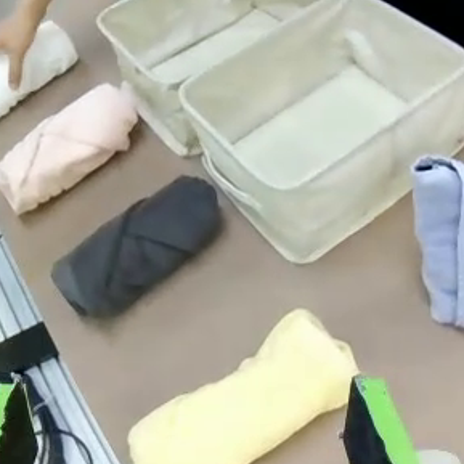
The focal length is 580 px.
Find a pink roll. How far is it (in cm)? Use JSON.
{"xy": [71, 143], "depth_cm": 76.4}
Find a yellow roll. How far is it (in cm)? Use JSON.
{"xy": [217, 429], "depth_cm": 49.8}
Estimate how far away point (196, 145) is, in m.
0.78
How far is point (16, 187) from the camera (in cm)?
74.2
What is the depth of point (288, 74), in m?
0.75
